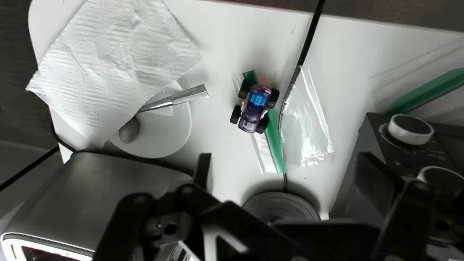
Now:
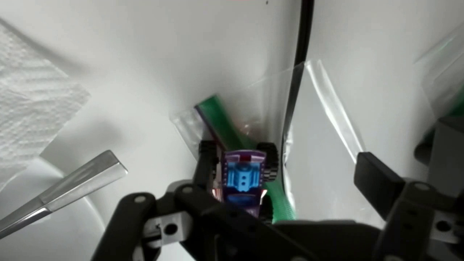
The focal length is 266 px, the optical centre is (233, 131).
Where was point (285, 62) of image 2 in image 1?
[295, 62]
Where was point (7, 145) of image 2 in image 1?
[166, 72]
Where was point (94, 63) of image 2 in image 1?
[207, 44]
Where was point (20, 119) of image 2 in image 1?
[173, 62]
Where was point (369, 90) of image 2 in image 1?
[338, 87]
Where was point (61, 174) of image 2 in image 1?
[181, 89]
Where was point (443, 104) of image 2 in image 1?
[381, 106]
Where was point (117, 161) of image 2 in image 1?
[205, 90]
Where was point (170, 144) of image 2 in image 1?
[230, 88]
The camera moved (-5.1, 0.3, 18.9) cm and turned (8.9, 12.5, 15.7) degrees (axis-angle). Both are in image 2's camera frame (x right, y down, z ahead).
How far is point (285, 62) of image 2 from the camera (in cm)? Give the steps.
Match in image 1: (295, 62)
Lens distortion: small
With the camera's turn undone = (295, 62) rotated by (-8.9, -12.5, -15.7) degrees = (221, 100)
Parallax in x = 221 − 285 = -64 px
Pixels from centre = 221 − 233 = -12 px
Depth = (focal length × move right − pixels from centre × move ahead) ÷ parallax = (266 × (-5.1) − (-12) × 18.9) ÷ (-64) = (-1356.6 − (-226.8)) ÷ (-64) = -1129.8 ÷ (-64) = 17.7 cm
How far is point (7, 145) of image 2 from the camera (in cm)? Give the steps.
Match in image 1: (166, 72)
Lens distortion: small
With the camera's turn undone = (166, 72) rotated by (-8.9, -12.5, -15.7) degrees = (93, 140)
Parallax in x = 93 − 7 = 86 px
Pixels from centre = 93 − 233 = -140 px
Depth = (focal length × move right − pixels from centre × move ahead) ÷ parallax = (266 × (-5.1) − (-140) × 18.9) ÷ 86 = (-1356.6 − (-2646)) ÷ 86 = 1289.4 ÷ 86 = 15.0 cm
